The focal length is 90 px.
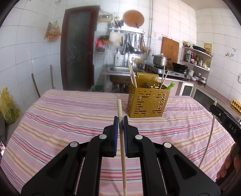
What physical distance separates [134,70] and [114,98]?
2.932ft

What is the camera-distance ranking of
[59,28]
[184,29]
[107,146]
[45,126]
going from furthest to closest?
[184,29]
[59,28]
[45,126]
[107,146]

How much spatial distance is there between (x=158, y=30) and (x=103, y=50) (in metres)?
1.13

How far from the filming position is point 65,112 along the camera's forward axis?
0.33 m

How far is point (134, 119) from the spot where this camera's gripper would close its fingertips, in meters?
0.24

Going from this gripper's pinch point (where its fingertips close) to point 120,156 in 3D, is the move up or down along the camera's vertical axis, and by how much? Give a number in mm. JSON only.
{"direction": "down", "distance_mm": 126}

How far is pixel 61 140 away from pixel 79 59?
1545 mm

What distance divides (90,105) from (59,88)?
5.341ft

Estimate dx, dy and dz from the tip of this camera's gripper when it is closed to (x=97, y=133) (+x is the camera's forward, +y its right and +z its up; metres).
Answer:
(0.142, -0.074, -0.085)

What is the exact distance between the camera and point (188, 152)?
0.666 feet

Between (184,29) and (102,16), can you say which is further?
(184,29)

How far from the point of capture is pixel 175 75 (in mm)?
1208

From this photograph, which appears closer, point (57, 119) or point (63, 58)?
point (57, 119)

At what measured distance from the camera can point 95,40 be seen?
1.30 metres

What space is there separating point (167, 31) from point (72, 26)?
5.869ft

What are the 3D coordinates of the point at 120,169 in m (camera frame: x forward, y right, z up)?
(0.175, -0.001, -0.179)

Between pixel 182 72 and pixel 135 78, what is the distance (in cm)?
143.2

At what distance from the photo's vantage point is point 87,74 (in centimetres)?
156.9

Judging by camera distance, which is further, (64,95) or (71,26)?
(71,26)

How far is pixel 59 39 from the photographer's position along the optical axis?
1.18 meters

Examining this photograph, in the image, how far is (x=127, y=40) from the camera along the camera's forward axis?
51.82 inches

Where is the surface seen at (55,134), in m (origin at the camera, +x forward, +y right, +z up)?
(0.227, -0.210, -0.122)

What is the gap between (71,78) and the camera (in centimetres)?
157.3

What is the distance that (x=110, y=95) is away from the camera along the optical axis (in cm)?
51.4

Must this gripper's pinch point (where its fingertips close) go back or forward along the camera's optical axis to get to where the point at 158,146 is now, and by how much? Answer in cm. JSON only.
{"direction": "back", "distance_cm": 6.4}

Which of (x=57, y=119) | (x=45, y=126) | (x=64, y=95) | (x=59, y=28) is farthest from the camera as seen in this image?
(x=59, y=28)

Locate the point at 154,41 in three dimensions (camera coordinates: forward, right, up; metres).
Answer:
(1.403, 0.608, 0.999)
